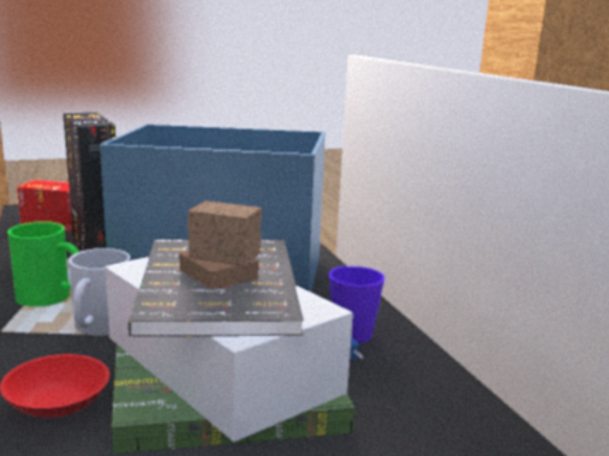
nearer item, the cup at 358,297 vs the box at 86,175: The cup
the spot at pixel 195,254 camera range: 67.2 centimeters
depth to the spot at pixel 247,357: 57.4 centimeters
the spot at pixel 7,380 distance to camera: 67.6 centimeters
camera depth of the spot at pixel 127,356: 72.9 centimeters
